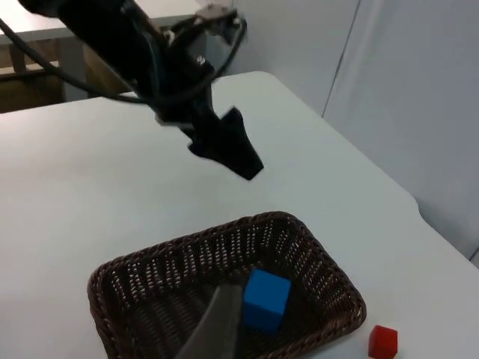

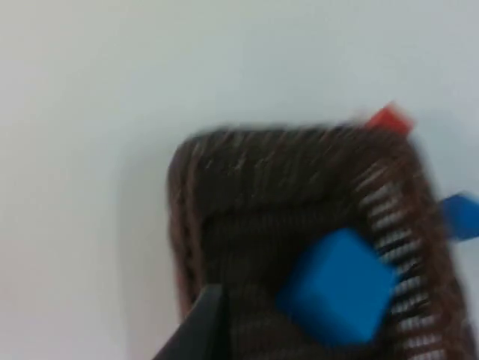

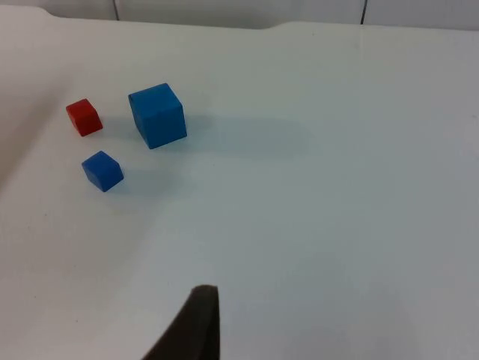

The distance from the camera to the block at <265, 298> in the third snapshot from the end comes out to 0.54 meters.
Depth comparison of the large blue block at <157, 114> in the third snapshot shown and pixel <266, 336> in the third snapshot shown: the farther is the large blue block at <157, 114> in the third snapshot shown.
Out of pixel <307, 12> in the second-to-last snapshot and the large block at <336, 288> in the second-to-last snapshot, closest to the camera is the large block at <336, 288> in the second-to-last snapshot.
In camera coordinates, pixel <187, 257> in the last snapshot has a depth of 0.45 meters.
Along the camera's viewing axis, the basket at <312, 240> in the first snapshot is 0.62 meters out.
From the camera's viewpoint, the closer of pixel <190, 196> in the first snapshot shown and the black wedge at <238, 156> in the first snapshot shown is the black wedge at <238, 156> in the first snapshot shown.
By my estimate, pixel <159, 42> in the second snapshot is 0.37 meters from the camera.
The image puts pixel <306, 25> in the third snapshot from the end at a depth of 0.93 meters.
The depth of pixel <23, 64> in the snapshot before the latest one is 0.33 meters.
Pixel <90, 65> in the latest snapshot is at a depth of 0.67 meters.
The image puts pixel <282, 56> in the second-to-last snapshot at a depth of 0.41 meters.
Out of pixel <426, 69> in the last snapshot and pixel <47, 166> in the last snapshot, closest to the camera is pixel <47, 166> in the last snapshot.
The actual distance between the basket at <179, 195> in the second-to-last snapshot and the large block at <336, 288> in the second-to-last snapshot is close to 0.11 meters.
